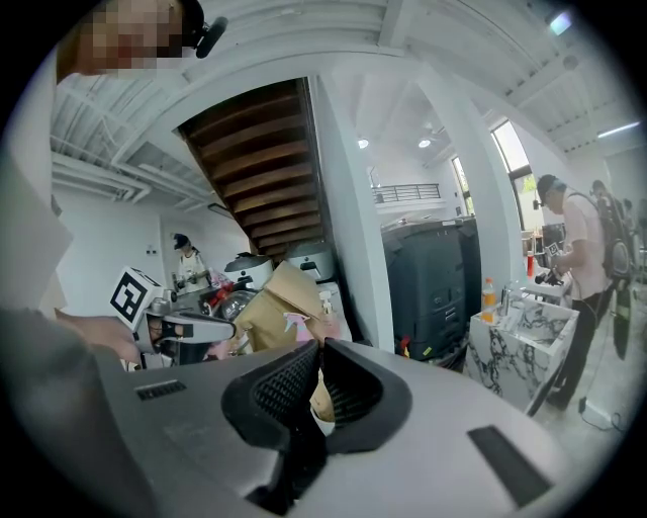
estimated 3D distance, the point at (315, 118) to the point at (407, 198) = 379 cm.
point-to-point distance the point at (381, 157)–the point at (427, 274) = 439 cm.
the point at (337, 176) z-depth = 118 cm.
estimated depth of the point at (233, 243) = 290 cm.
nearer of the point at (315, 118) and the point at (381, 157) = The point at (315, 118).
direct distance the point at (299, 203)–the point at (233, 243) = 183 cm.
